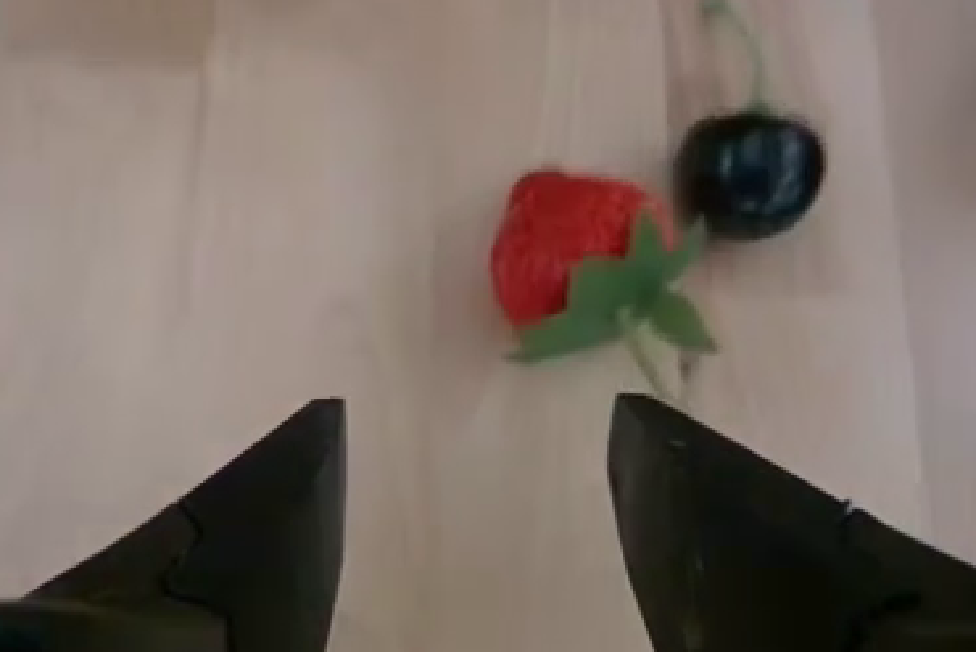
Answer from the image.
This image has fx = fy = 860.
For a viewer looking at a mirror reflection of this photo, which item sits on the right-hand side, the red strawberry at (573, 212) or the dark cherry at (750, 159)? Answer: the red strawberry
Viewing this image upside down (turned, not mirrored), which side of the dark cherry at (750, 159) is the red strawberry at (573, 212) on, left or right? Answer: right
